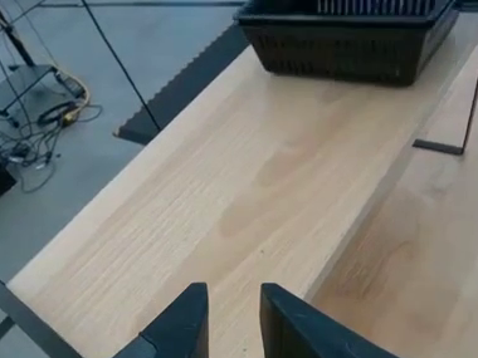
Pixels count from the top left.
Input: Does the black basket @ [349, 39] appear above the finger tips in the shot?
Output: Yes
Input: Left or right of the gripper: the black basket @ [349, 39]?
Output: Right
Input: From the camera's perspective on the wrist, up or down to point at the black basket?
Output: Up
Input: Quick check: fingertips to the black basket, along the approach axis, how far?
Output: ~23.8cm
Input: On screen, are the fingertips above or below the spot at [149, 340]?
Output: Above
